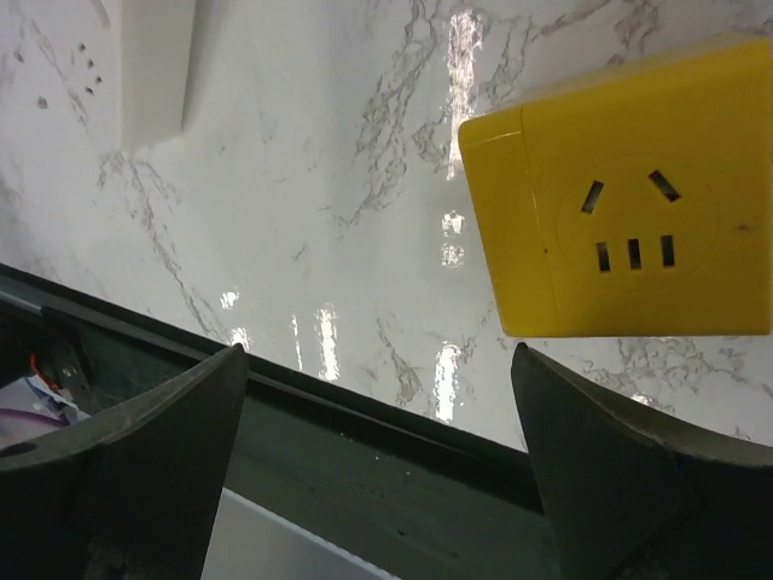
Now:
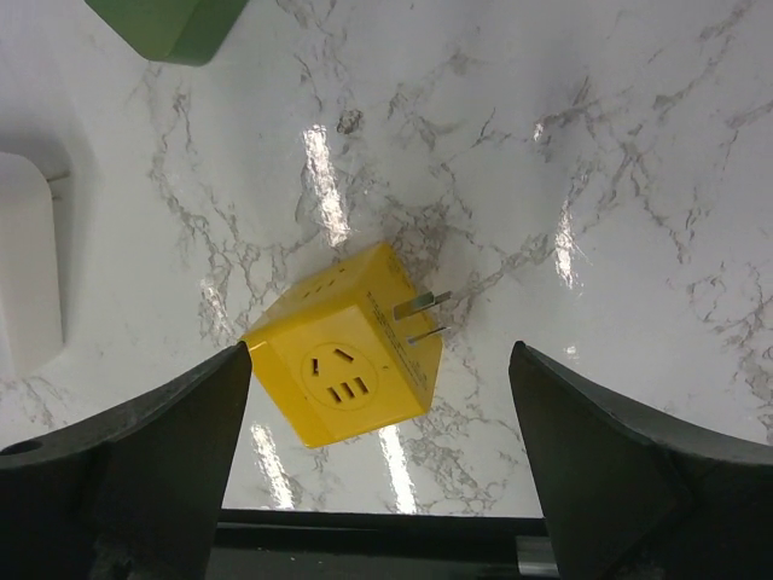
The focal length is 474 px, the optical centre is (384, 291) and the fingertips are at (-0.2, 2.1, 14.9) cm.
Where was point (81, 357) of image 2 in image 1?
[198, 148]
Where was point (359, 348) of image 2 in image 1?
[708, 178]
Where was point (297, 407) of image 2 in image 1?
[519, 261]
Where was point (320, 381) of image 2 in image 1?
[589, 226]
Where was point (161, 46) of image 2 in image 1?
out of view
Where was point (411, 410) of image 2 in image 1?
[738, 321]
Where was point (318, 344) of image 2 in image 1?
[625, 154]
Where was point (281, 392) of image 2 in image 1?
[501, 229]
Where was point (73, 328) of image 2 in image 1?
[196, 105]
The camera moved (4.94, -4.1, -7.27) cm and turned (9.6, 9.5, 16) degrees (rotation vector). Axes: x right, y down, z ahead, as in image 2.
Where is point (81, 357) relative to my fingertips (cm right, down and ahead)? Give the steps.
Same point in image 1: (198, 148)
Lens distortion: small
With the camera's turn undone = (198, 148) rotated by (-9.6, -9.5, -16) degrees = (83, 292)
Parallax in y = 292 - 357 = -65 px
Pixels from centre = 292 - 291 = 1 px
Depth = (focal length · move down - pixels from centre · move ahead) / parallax = (474 · (-4.1) - 1 · (-7.27)) / (-65) = (-1943.4 - (-7.27)) / (-65) = -1936.13 / (-65) = 29.8 cm
Right of the camera ≈ -19.3 cm
Down from the camera ≈ 4.2 cm
From the fingertips = (right, down, depth) - fingertips = (-19.3, 4.2, 29.8) - (-0.2, 2.1, 14.9) = (-19.1, 2.1, 14.9) cm
Would closing now pinch that exact spot? no
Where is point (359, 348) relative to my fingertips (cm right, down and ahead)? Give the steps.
Same point in image 1: (708, 178)
Lens distortion: small
With the camera's turn undone = (708, 178) rotated by (-9.6, -9.5, -16) degrees = (568, 200)
Parallax in x = 568 - 359 = 209 px
Pixels from centre = 568 - 384 = 184 px
Depth = (focal length · move right - pixels from centre · move ahead) / parallax = (474 · 4.94 - 184 · (-7.27)) / 209 = (2341.56 - (-1337.68)) / 209 = 3679.24 / 209 = 17.6 cm
Right of the camera = (x - centre x) · depth / focal length = (359 - 384) · 17.6 / 474 = -0.9 cm
Down from the camera = (y - centre y) · depth / focal length = (348 - 291) · 17.6 / 474 = 2.1 cm
From the fingertips = (right, down, depth) - fingertips = (-0.9, 2.1, 17.6) - (-0.2, 2.1, 14.9) = (-0.7, 0.0, 2.7) cm
Would closing now pinch that exact spot? no
